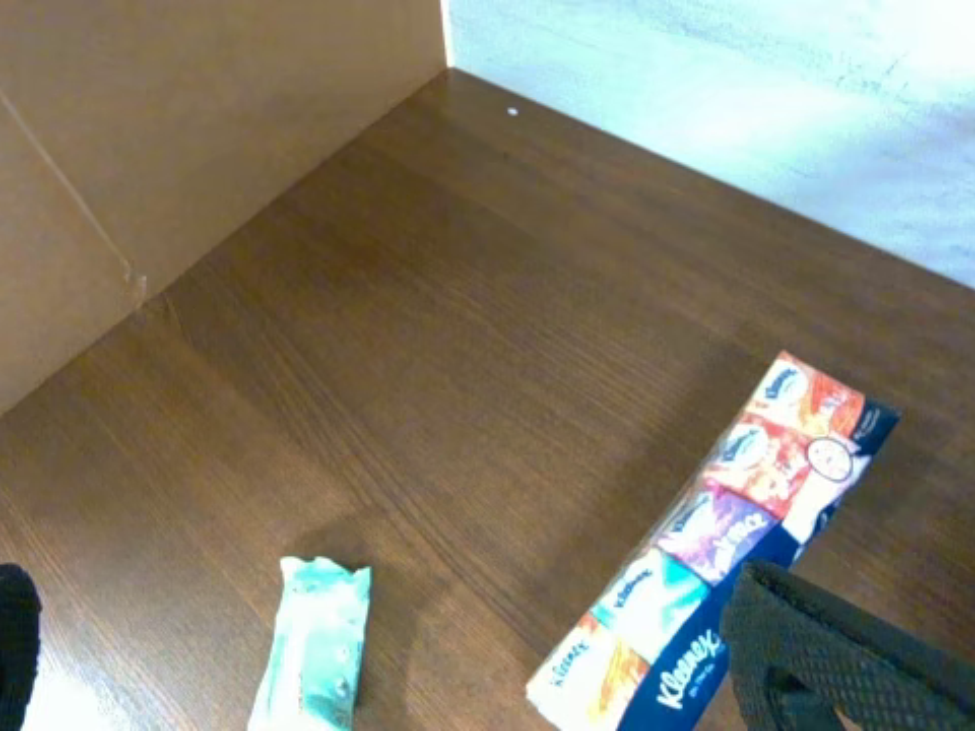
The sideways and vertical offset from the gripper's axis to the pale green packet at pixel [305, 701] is 5.6 centimeters left and 25.6 centimeters down.
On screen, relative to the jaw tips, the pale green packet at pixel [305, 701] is lower.
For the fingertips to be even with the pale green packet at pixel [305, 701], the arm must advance 17.6 centimeters.
